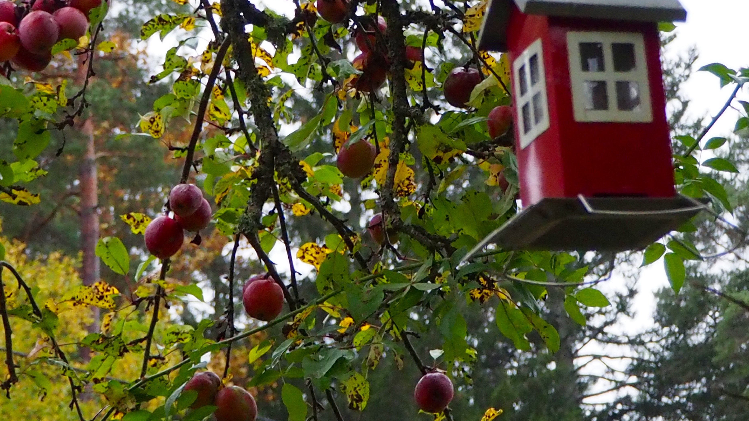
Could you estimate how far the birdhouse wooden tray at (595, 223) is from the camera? 998 mm
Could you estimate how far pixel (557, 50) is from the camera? 1041 mm
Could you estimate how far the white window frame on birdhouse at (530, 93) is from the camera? 1088 mm
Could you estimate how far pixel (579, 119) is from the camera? 1032 mm
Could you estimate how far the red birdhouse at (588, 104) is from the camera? 1043 mm
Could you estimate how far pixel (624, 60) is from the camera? 1057 mm
